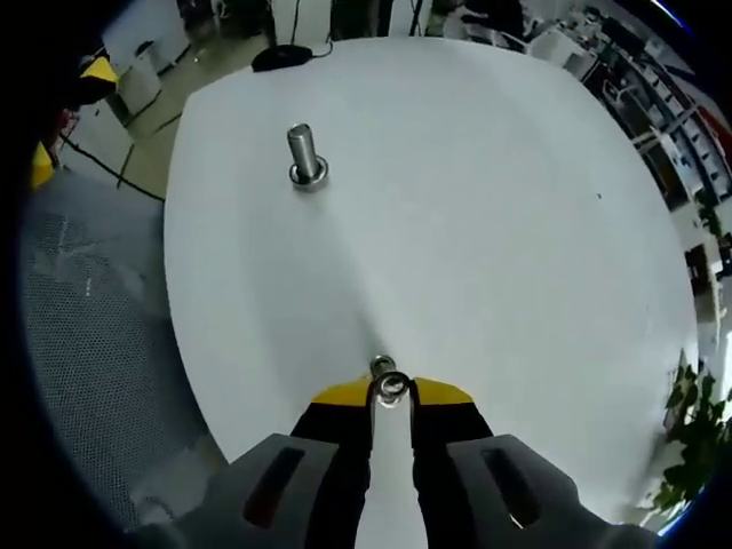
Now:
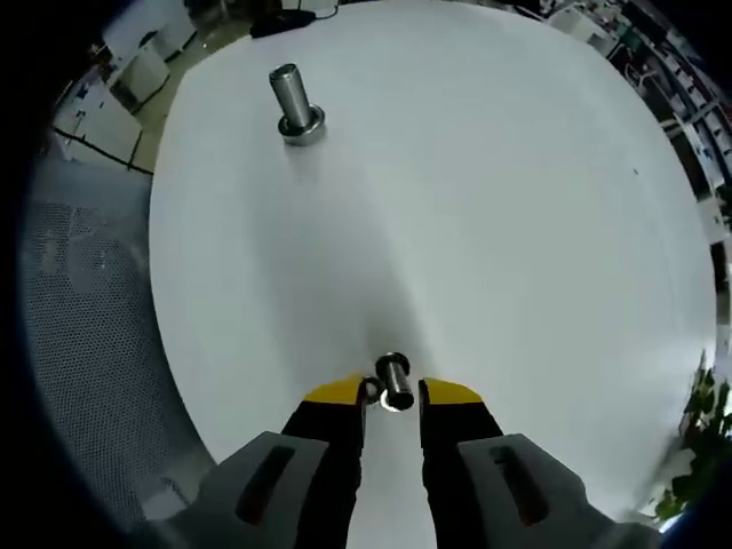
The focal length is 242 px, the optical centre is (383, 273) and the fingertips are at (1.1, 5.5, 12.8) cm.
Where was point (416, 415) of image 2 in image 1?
[407, 415]
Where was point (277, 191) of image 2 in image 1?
[289, 230]
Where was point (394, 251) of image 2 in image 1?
[386, 279]
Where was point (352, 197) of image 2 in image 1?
[353, 237]
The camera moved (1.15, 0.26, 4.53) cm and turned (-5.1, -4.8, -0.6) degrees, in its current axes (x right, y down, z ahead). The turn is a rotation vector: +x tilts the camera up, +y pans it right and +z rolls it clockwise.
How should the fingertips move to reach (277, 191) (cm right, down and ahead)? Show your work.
Match in image 1: (289, 230)
Lens distortion: too large to triangulate
Estimated depth ~ 15.4 cm
Right of the camera ~ -7.6 cm
Down from the camera ~ -5.9 cm
Offset = (right, down, depth) - fingertips = (-7.6, -5.9, 15.4) - (1.1, 5.5, 12.8) = (-8.7, -11.4, 2.6) cm
If I closed now, would that point be between the fingertips? no
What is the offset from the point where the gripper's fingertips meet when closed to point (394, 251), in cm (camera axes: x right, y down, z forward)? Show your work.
Match in image 1: (386, 279)
Lens distortion: too large to triangulate
Estimated depth ~ 14.9 cm
Right of the camera = (x - centre x) * depth / focal length = (394 - 383) * 14.9 / 242 = 0.7 cm
Down from the camera = (y - centre y) * depth / focal length = (251 - 273) * 14.9 / 242 = -1.4 cm
Offset = (right, down, depth) - fingertips = (0.7, -1.4, 14.9) - (1.1, 5.5, 12.8) = (-0.4, -6.9, 2.1) cm
If I closed now, would that point be between the fingertips? no
